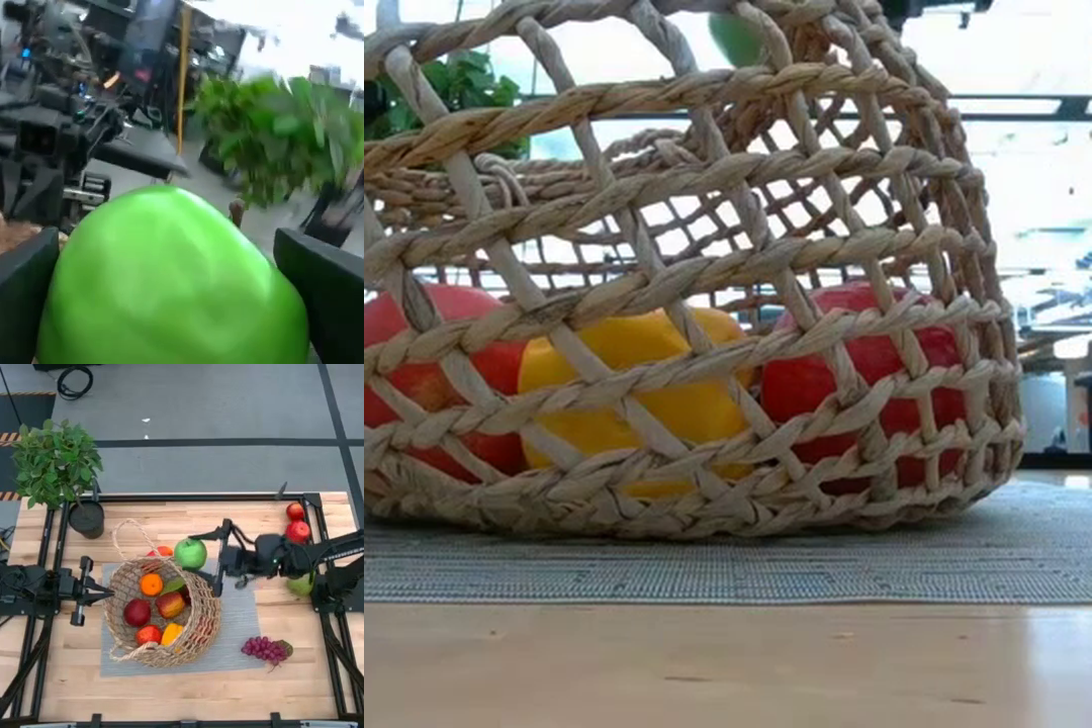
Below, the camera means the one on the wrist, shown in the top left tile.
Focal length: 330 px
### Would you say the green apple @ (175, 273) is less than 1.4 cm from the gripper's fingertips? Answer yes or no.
No

